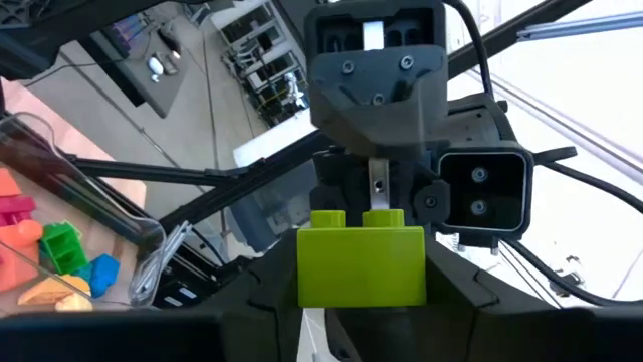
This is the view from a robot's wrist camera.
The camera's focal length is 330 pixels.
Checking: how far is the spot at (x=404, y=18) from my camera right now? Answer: Around 14.4 centimeters.
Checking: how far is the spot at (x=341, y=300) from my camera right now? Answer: Around 8.5 centimeters.
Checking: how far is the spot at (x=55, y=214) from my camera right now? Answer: Around 48.2 centimeters.
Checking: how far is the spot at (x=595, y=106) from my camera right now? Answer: Around 236.4 centimeters.
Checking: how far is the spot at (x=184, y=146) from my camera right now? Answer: Around 311.9 centimeters.
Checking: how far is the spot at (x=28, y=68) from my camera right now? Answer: Around 40.0 centimeters.
